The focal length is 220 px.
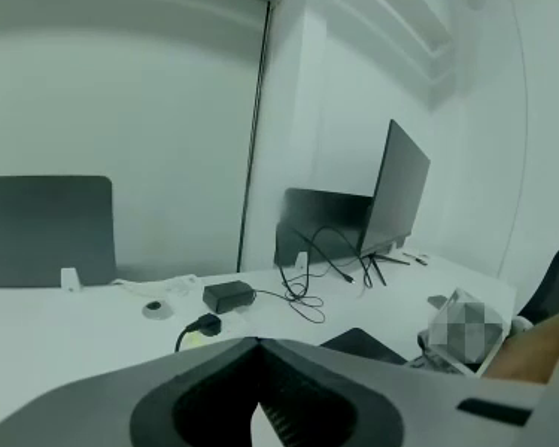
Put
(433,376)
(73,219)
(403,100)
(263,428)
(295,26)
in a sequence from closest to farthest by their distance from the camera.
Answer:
(433,376) < (263,428) < (73,219) < (295,26) < (403,100)

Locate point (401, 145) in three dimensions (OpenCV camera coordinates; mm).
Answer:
(352, -224, 592)

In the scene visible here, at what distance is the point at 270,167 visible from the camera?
74.1 cm

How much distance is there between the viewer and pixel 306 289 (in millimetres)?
585

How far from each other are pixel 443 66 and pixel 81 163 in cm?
184.9

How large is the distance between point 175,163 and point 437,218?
1.417 metres

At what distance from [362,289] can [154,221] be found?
704 millimetres

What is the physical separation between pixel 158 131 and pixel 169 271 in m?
0.494

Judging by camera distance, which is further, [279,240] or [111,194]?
[279,240]

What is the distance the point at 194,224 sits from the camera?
0.771 m

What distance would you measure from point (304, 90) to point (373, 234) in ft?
1.577

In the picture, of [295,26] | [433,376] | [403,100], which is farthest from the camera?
[403,100]

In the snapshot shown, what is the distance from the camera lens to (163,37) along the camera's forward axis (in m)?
0.546

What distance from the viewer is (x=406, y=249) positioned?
1.167 meters

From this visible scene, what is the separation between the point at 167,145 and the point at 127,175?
16.1 centimetres

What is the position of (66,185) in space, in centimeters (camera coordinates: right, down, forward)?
(-41.0, -7.7, 32.5)

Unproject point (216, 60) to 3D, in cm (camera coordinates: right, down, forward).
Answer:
(-20.6, -56.9, 66.2)

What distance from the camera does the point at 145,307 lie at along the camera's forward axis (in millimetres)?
388

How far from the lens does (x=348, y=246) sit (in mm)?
843

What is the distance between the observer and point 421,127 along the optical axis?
3.687 ft

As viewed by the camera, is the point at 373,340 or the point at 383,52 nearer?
the point at 373,340

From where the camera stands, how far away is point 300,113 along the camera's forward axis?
2.130ft

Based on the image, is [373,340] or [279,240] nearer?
[373,340]
